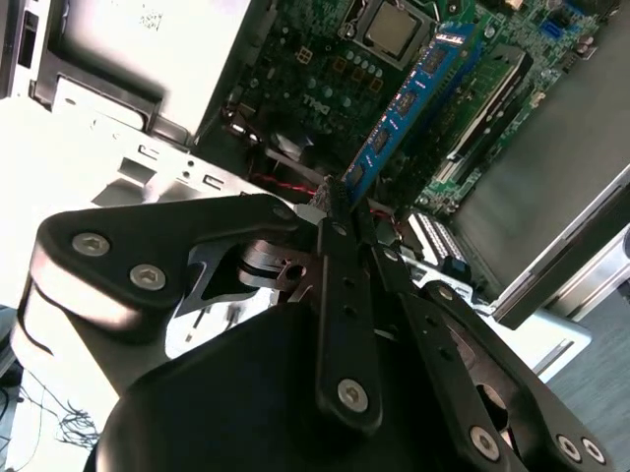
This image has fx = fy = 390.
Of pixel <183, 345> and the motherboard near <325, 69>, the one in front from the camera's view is the motherboard near <325, 69>.
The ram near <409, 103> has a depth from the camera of 15.1 cm.
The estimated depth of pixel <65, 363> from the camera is 7.6 cm.
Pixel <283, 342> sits 8.0 cm from the camera.
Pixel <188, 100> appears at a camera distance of 21.1 cm.
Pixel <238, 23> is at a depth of 19.4 cm.
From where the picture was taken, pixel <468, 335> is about 10.7 cm away.
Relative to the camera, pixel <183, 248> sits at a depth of 8.6 cm.
